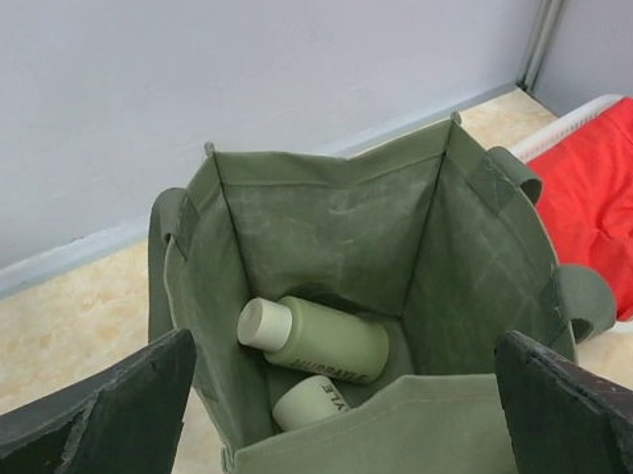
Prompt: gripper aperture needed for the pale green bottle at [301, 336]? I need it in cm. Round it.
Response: Around 7 cm across.

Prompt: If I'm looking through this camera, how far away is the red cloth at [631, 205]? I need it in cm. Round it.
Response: Roughly 65 cm from the viewpoint.

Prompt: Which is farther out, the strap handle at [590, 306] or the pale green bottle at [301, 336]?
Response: Probably the pale green bottle.

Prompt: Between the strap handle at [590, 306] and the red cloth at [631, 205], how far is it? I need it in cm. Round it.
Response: Approximately 42 cm.

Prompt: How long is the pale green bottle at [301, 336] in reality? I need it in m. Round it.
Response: It's 0.16 m long.

